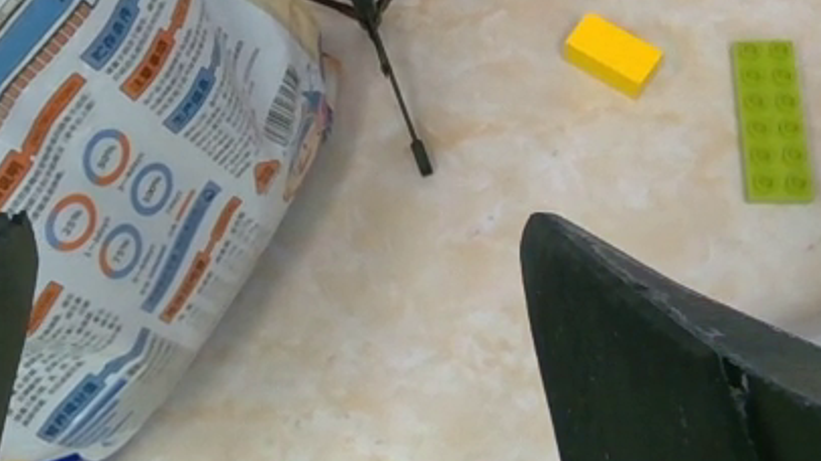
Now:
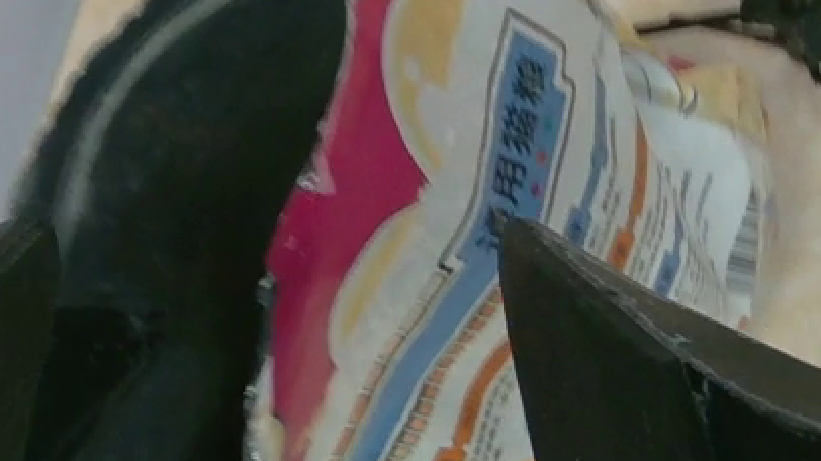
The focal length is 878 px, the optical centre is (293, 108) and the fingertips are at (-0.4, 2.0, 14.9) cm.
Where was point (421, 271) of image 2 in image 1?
out of view
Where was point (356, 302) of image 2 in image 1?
out of view
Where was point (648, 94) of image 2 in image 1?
out of view
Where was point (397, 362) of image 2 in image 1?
out of view
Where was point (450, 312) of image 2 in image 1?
[23, 35]
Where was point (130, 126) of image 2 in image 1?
out of view
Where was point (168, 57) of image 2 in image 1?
out of view
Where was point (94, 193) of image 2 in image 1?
out of view
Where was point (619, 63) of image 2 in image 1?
out of view
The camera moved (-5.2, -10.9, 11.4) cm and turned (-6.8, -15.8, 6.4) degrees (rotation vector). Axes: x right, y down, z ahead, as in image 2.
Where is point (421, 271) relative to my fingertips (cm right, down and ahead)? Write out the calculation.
Same point in image 1: out of view, so can't triangulate
Depth by eye ≈ 20.2 cm
Right of the camera = (x − centre x) × depth / focal length = (421 − 293) × 20.2 / 878 = 2.9 cm
Down from the camera = (y − centre y) × depth / focal length = (271 − 108) × 20.2 / 878 = 3.8 cm
Offset = (right, down, depth) − fingertips = (2.9, 3.8, 20.2) − (-0.4, 2.0, 14.9) = (3.3, 1.8, 5.3) cm
Would the fingertips close on that exact spot? no
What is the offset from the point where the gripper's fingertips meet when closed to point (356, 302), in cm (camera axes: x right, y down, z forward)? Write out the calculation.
Same point in image 1: out of view, so can't triangulate
Depth by eye ≈ 19.0 cm
Right of the camera = (x − centre x) × depth / focal length = (356 − 293) × 19.0 / 878 = 1.4 cm
Down from the camera = (y − centre y) × depth / focal length = (302 − 108) × 19.0 / 878 = 4.2 cm
Offset = (right, down, depth) − fingertips = (1.4, 4.2, 19.0) − (-0.4, 2.0, 14.9) = (1.8, 2.2, 4.1) cm
Would the fingertips close on that exact spot? no
